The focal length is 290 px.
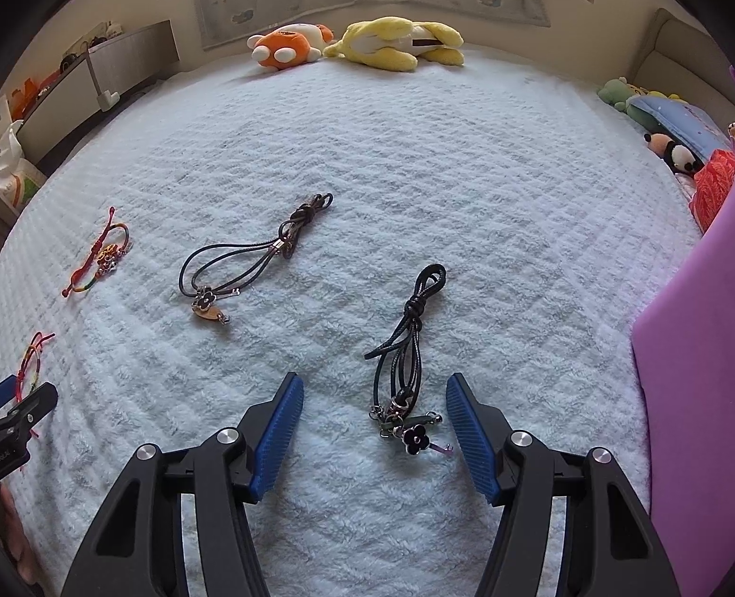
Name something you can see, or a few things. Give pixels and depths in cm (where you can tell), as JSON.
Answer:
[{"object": "black cord necklace", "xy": [410, 364]}, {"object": "bed", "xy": [419, 155], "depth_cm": 20.8}]

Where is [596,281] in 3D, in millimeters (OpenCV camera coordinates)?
(148, -13, 146)

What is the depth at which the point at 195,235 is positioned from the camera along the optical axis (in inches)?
6.62

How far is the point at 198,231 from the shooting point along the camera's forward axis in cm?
17.0

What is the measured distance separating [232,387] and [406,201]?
0.145 m

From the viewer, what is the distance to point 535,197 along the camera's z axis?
0.611 ft

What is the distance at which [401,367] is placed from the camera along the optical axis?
117 mm

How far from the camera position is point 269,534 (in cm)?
8.1

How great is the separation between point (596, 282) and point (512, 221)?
0.070 metres

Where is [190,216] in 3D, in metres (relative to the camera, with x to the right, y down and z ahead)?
(-0.130, -0.062, 0.180)

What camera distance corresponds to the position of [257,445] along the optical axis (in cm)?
7.3

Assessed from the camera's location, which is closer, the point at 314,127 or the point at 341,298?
the point at 341,298

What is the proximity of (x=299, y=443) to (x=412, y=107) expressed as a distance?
12.74 inches

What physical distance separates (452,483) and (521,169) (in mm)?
238

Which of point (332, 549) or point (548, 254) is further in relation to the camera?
point (548, 254)

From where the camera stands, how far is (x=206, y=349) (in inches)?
4.86

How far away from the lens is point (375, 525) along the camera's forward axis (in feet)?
0.280
